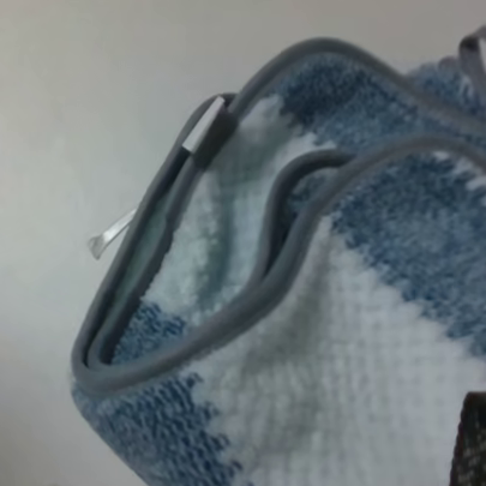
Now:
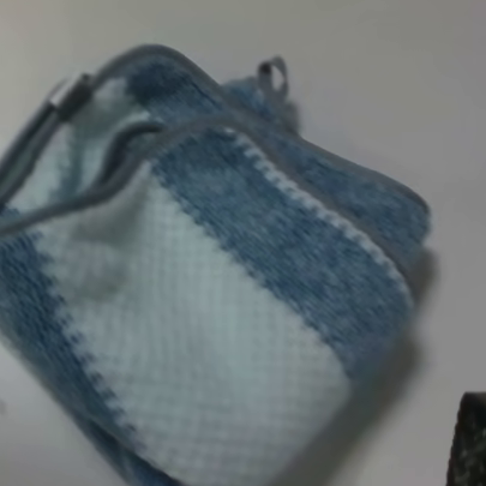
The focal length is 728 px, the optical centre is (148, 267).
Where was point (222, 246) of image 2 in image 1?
[449, 333]
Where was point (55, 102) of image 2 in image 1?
[190, 147]
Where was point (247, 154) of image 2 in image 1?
[471, 186]
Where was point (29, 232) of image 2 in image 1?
[181, 374]
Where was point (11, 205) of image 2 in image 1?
[148, 299]
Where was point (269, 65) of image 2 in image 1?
[475, 39]
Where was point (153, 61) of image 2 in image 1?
[315, 64]
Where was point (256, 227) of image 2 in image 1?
out of view
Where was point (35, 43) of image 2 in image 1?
[151, 47]
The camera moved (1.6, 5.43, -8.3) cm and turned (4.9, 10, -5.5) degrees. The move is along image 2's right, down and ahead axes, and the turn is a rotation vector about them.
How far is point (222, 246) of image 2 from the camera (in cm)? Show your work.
Match in image 1: (449, 333)
Lens distortion: small
Without the rotation = (449, 333) rotated by (-4.9, -10, 5.5) degrees = (302, 413)
Disparity in y = 413 - 246 = 167 px
Pixels from centre = 413 - 267 = 146 px
Depth = (focal length * move down - pixels from centre * move ahead) / disparity = (728 * 5.43 - 146 * (-8.3)) / 167 = (3953.04 - (-1211.8)) / 167 = 5164.84 / 167 = 30.9 cm
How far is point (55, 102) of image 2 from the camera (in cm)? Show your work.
Match in image 1: (190, 147)
Lens distortion: small
Without the rotation = (190, 147) rotated by (-4.9, -10, 5.5) degrees = (71, 208)
Disparity in y = 208 - 102 = 106 px
Pixels from centre = 208 - 267 = -59 px
Depth = (focal length * move down - pixels from centre * move ahead) / disparity = (728 * 5.43 - (-59) * (-8.3)) / 106 = (3953.04 - 489.7) / 106 = 3463.34 / 106 = 32.7 cm
